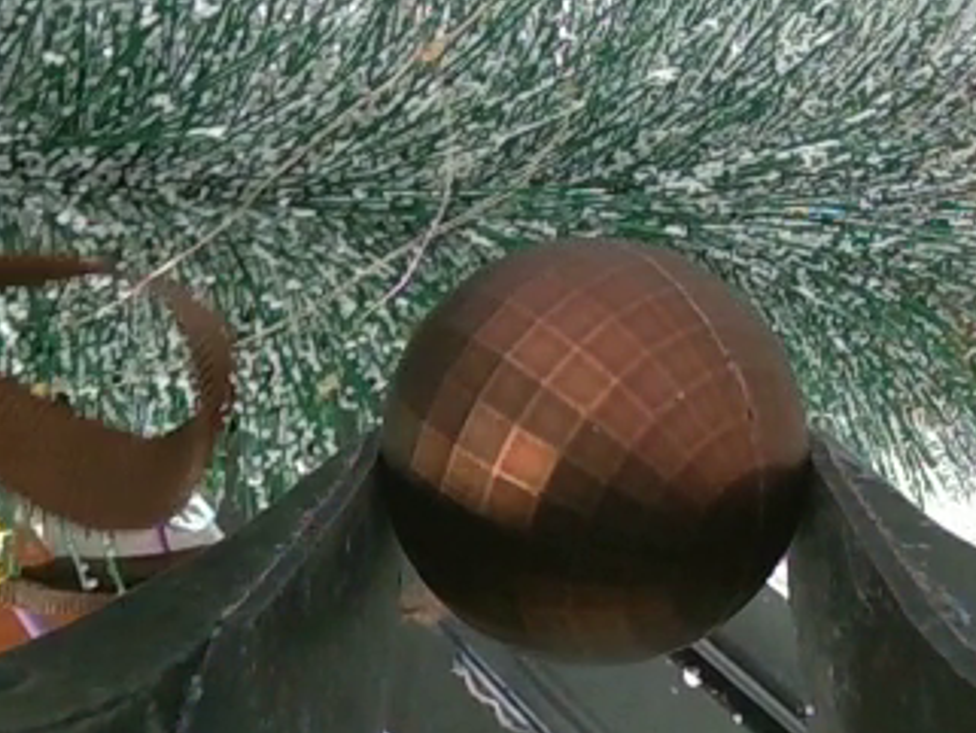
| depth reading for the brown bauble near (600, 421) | 11.8 cm |
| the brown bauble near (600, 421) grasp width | 4.6 cm |
